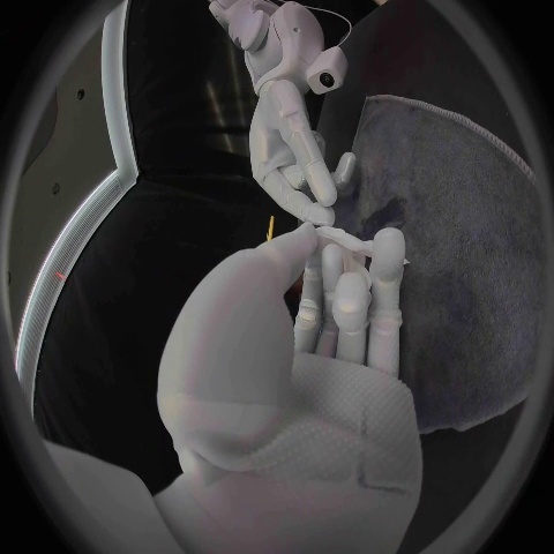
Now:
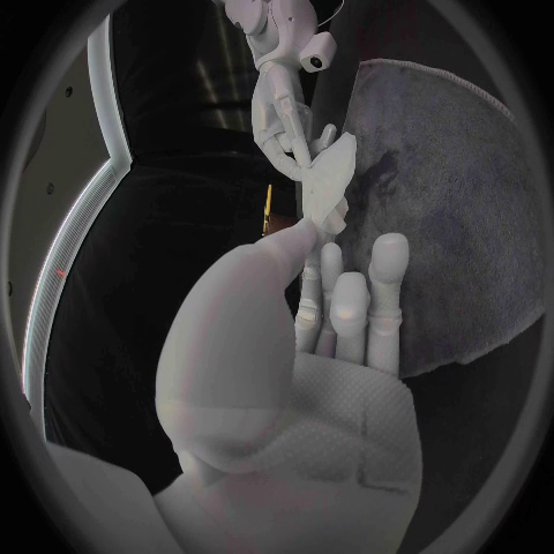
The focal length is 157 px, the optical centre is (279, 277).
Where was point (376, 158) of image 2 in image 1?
[382, 204]
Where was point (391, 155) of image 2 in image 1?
[398, 202]
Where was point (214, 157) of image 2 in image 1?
[218, 180]
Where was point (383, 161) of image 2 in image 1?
[389, 207]
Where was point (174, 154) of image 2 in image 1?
[180, 172]
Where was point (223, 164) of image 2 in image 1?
[227, 188]
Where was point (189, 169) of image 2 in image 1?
[194, 189]
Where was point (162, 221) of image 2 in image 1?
[164, 238]
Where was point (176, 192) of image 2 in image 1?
[179, 211]
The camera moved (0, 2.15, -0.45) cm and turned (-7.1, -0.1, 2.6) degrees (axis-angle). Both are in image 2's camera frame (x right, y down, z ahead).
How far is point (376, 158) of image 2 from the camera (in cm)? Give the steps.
In image 1: (382, 204)
Lens distortion: too large to triangulate
Estimated depth ≈ 13.9 cm
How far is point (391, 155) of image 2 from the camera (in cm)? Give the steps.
In image 1: (398, 202)
Lens distortion: too large to triangulate
Estimated depth ≈ 11.6 cm
